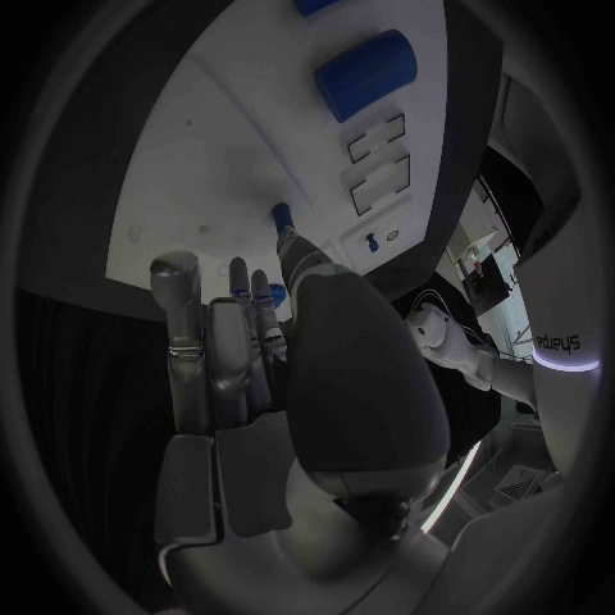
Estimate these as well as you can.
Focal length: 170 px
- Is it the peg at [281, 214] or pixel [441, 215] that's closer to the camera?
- The peg at [281, 214].
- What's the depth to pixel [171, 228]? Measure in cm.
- 11.8 centimetres.
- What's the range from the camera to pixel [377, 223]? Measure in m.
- 0.216 metres.
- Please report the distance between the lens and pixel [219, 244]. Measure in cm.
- 15.7 centimetres.
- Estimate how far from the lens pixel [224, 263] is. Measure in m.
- 0.198 metres.
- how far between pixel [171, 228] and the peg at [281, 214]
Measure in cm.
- 10.0 centimetres.
